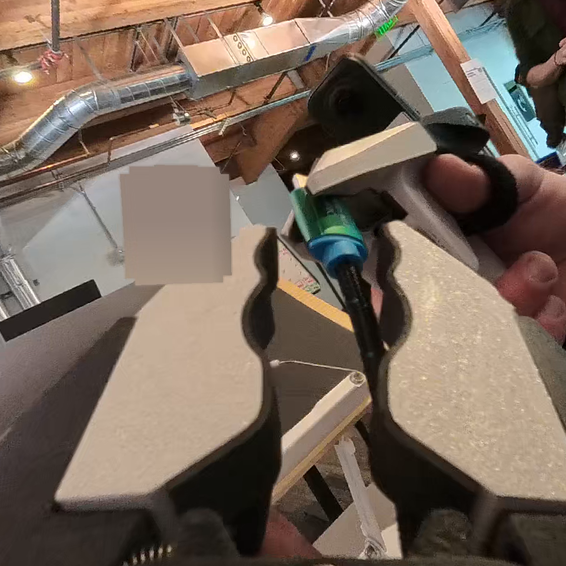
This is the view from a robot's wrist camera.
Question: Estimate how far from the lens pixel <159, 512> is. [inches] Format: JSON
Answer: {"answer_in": 2.5}

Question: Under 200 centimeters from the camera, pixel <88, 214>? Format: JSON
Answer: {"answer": false}

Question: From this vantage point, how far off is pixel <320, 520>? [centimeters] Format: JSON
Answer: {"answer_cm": 221.4}

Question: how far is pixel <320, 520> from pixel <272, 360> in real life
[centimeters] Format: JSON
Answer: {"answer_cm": 205.7}

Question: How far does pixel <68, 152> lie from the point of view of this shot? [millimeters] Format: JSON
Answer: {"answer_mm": 4025}

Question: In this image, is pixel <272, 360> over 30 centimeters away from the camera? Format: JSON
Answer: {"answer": true}

